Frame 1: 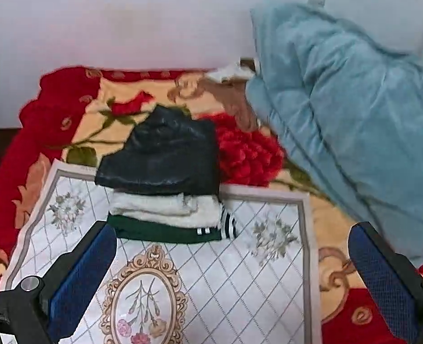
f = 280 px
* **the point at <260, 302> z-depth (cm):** 65.6
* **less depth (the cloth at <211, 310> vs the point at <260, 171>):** cloth at <211, 310>
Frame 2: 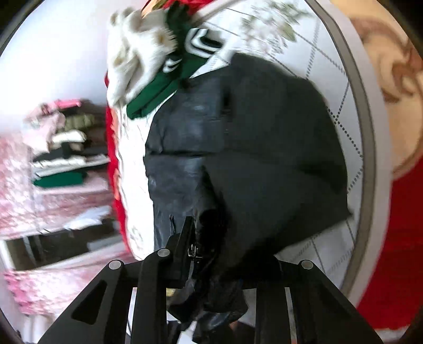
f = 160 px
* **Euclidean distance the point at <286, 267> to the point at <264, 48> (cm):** 16.7
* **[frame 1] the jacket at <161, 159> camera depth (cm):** 70.0
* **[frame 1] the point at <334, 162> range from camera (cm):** 80.1
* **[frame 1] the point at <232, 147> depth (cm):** 100.6
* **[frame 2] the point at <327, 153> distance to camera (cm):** 8.3
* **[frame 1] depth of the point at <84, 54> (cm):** 118.2
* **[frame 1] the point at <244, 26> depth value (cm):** 110.9
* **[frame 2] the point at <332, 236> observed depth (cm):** 9.6
